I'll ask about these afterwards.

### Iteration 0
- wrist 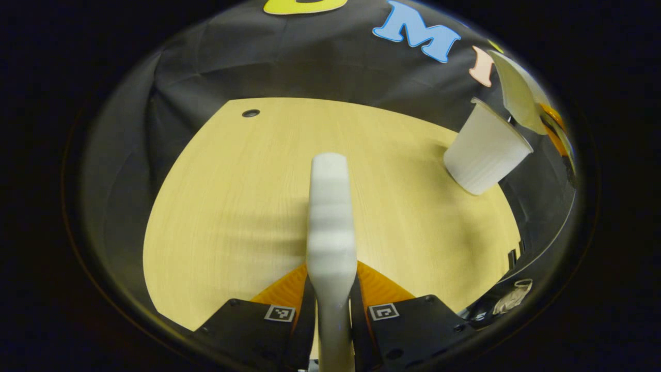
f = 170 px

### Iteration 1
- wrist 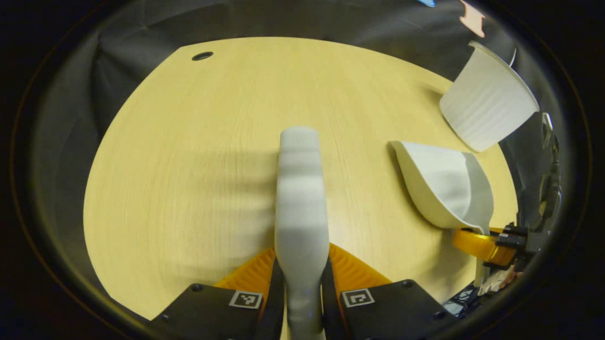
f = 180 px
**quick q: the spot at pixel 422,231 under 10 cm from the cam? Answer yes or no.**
no

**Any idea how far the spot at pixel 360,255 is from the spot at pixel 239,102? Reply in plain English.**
About 28.2 cm.

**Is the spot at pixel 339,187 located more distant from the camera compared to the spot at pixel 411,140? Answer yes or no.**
no

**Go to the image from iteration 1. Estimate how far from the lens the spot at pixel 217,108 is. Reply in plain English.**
Maybe 22.9 cm.

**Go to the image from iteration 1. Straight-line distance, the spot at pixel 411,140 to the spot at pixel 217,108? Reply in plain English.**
31.4 cm

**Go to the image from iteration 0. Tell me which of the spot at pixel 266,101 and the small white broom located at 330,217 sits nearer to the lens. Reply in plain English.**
It looks like the small white broom located at 330,217 is nearer.

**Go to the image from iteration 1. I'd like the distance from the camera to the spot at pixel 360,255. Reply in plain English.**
That's 16.4 cm.

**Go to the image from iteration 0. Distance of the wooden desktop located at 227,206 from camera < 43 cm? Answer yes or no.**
yes

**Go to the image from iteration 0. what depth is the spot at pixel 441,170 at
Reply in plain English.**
35.7 cm from the camera.

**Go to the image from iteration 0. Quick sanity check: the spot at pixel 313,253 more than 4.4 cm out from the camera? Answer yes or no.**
yes

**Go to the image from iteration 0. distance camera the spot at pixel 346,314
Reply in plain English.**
It's 8.0 cm away.

